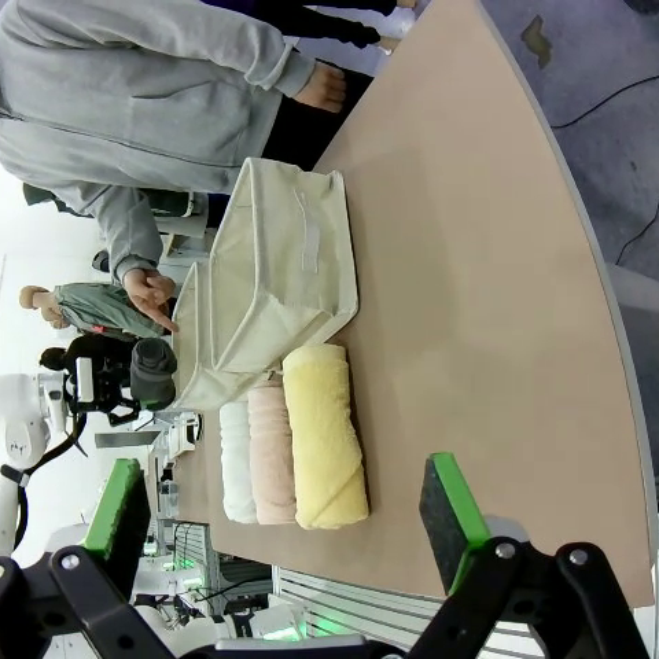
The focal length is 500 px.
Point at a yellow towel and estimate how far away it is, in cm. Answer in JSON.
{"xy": [327, 440], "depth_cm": 54.3}
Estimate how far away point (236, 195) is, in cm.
71.4
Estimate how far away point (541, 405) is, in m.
0.330
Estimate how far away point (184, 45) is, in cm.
60.1
